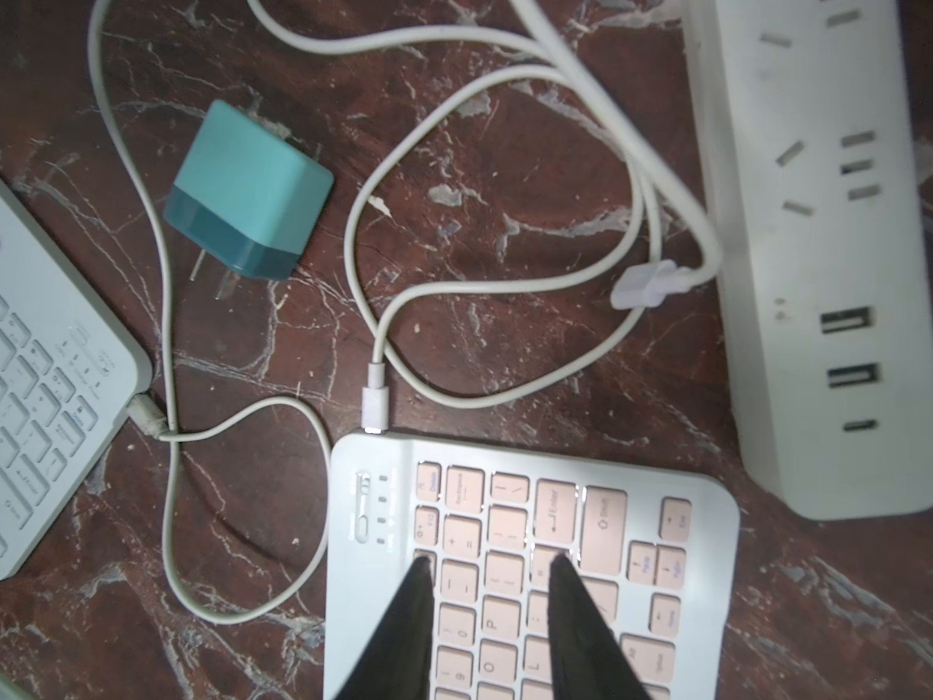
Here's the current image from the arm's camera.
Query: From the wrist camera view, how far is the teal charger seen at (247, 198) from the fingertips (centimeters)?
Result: 13.4 centimeters
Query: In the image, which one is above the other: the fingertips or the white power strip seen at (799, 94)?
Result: the white power strip seen at (799, 94)
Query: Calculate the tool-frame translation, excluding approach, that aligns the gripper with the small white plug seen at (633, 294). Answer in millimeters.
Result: right 43 millimeters and up 48 millimeters
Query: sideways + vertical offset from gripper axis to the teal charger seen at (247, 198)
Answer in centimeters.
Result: left 8.2 centimeters and up 7.0 centimeters
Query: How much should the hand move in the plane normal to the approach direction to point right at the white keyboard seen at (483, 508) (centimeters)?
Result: left 0.2 centimeters and down 3.0 centimeters
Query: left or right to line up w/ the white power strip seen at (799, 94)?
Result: right
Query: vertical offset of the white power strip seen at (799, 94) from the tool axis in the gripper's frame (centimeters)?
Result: up 9.7 centimeters
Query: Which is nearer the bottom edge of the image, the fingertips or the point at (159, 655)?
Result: the point at (159, 655)
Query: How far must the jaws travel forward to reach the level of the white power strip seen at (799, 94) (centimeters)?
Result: 5.9 centimeters
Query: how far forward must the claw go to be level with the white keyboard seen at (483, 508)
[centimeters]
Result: 4.7 centimeters
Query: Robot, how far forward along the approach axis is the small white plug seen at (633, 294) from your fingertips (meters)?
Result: 0.052 meters
